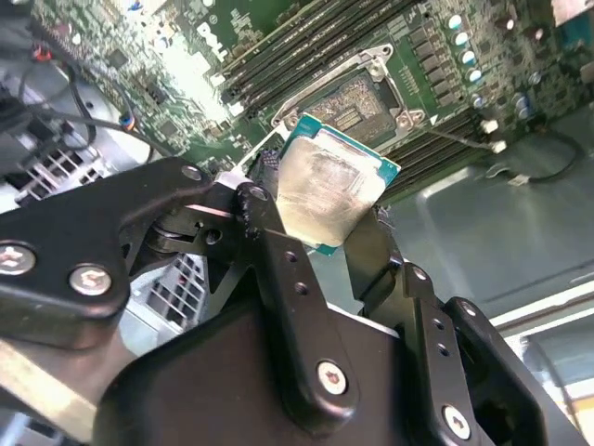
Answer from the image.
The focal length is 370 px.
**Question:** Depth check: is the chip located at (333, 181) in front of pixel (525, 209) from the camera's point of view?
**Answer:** yes

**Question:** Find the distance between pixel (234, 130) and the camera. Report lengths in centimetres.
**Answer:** approximately 29.1 centimetres

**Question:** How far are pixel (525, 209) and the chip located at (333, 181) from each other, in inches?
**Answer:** approximately 7.0 inches

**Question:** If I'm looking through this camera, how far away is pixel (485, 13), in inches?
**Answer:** approximately 9.5 inches

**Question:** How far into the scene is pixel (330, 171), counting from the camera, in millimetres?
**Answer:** approximately 141 millimetres

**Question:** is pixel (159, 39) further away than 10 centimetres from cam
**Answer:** yes

